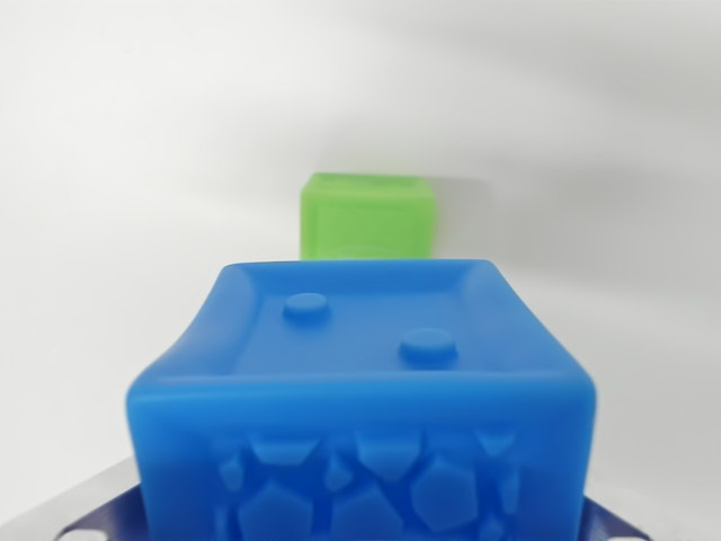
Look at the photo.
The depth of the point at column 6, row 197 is 0.279m.
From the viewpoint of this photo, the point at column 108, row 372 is 0.305m away.
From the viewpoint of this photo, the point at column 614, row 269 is 0.288m away.
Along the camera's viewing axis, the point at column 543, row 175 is 0.275m out.
